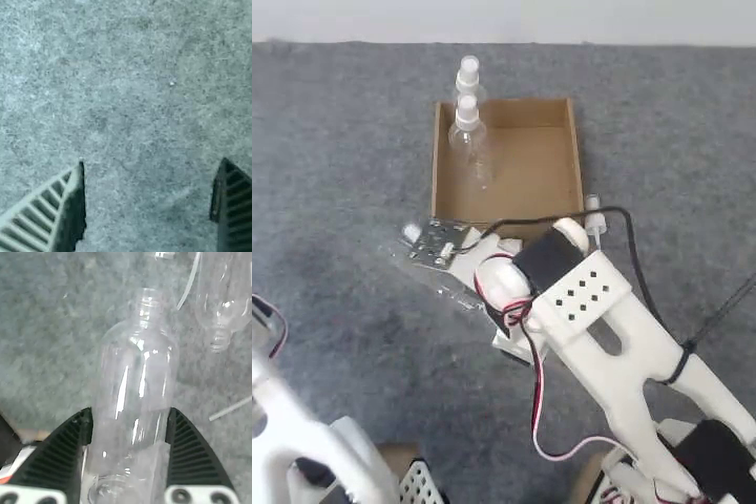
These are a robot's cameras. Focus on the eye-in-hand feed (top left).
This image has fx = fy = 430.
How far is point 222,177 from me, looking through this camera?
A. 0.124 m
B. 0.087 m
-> A. 0.124 m
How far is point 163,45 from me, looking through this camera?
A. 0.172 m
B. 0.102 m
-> A. 0.172 m
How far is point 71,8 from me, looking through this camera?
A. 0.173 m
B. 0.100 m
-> A. 0.173 m
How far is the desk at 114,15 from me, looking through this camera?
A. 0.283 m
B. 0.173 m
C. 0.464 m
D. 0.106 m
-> B. 0.173 m
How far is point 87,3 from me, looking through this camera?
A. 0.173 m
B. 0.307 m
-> A. 0.173 m
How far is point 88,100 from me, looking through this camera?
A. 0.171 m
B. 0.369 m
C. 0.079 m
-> A. 0.171 m
